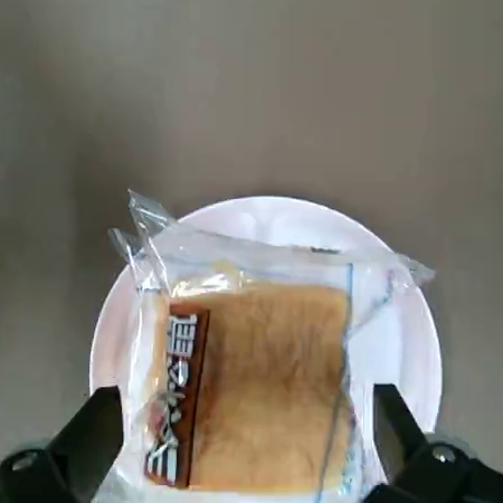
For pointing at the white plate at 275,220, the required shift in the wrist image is up.
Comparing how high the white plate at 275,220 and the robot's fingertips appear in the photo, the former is higher.
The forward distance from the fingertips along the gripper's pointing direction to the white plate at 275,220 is 93 millimetres.
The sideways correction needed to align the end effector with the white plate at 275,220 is 8 millimetres to the right.
